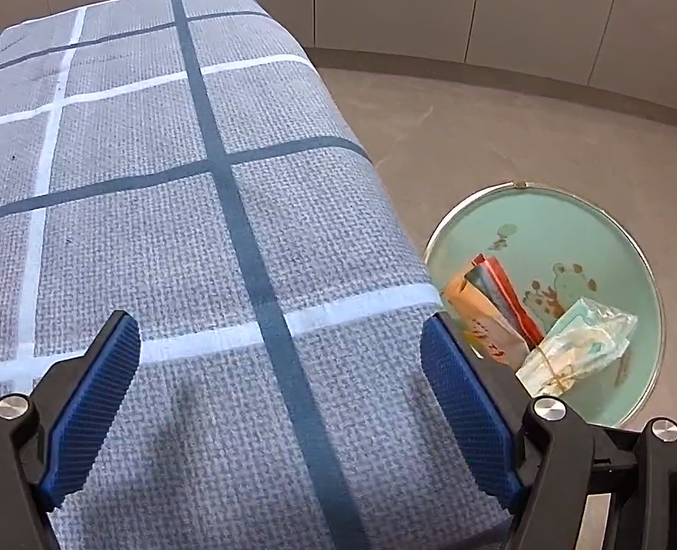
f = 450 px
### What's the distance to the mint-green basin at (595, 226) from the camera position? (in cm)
35.4

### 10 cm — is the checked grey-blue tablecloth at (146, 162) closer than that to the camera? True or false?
false

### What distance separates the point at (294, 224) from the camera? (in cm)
20.4

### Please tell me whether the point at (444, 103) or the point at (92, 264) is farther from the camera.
point at (444, 103)

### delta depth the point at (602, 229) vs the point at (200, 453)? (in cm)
20.7

